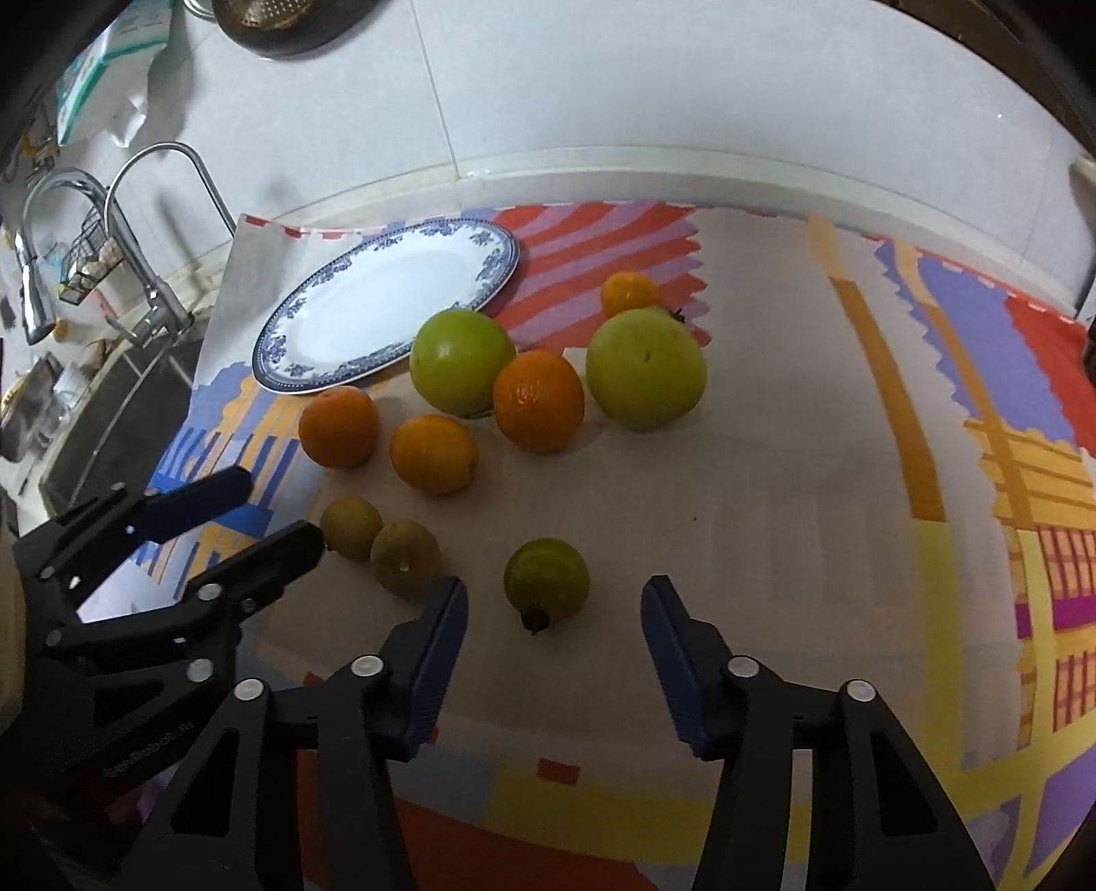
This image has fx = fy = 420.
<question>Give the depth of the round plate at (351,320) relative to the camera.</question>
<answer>27.2 cm</answer>
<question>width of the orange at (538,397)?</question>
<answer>3.6 cm</answer>
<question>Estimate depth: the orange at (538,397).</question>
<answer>15.9 cm</answer>
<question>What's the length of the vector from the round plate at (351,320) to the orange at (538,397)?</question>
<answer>20.1 cm</answer>
